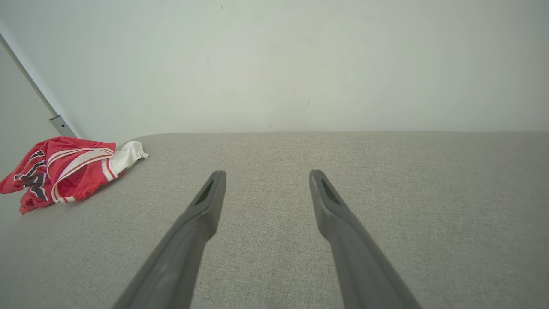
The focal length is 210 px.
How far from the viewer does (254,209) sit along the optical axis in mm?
258

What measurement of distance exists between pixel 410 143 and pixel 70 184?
0.56 meters

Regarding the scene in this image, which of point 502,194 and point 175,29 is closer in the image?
point 502,194

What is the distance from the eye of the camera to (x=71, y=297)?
214 millimetres

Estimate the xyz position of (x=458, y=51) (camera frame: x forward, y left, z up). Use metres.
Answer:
(0.394, -0.363, 0.200)

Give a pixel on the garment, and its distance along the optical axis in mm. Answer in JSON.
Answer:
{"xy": [64, 171], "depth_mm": 345}

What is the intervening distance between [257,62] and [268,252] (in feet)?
1.49

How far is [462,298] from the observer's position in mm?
155

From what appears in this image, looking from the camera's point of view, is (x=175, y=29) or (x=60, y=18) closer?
(x=175, y=29)

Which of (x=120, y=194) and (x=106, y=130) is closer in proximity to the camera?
(x=120, y=194)

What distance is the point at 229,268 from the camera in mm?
205

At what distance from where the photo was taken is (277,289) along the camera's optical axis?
0.18m

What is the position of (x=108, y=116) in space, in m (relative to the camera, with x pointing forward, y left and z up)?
(0.808, 0.644, 0.145)

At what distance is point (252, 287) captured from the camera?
18.9cm

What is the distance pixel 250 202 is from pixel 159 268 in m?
0.21

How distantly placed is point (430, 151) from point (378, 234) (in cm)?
17.9

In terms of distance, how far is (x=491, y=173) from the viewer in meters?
0.25

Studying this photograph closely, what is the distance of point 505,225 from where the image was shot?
0.634 ft
